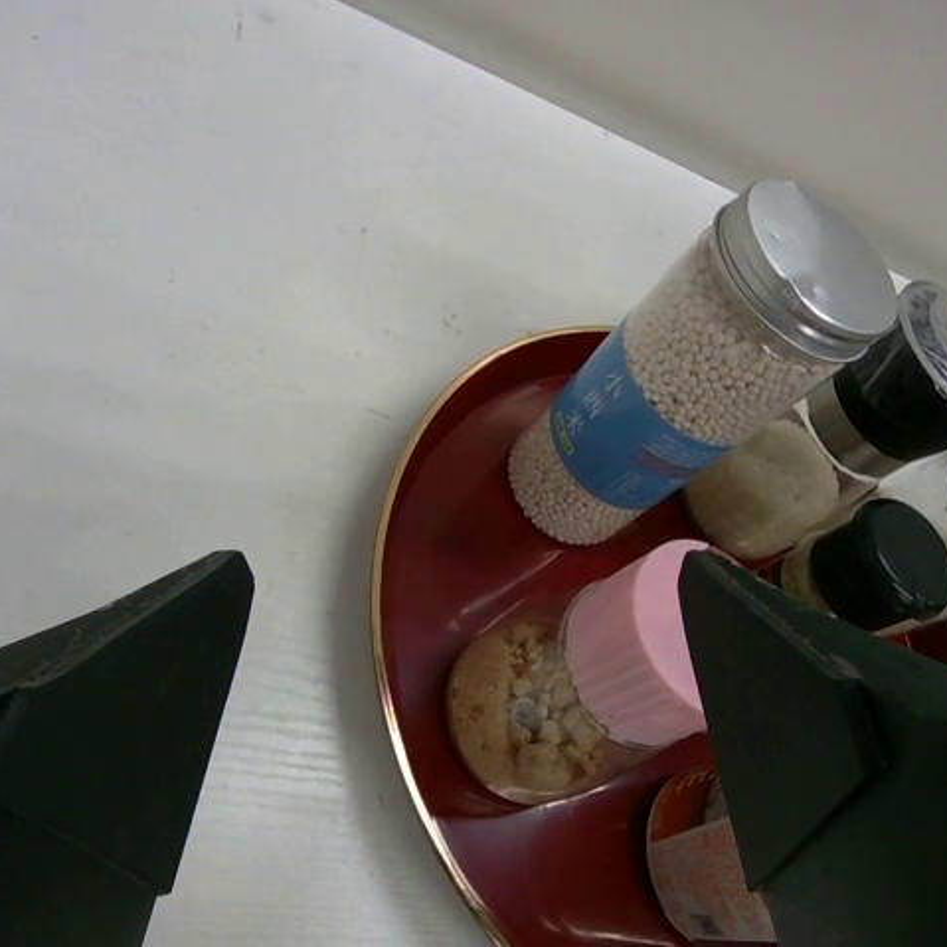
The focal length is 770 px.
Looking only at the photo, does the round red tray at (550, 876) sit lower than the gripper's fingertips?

yes

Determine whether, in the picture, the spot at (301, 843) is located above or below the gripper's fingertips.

below

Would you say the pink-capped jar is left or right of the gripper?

right

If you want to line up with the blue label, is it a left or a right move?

right

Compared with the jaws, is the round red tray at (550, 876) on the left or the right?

right

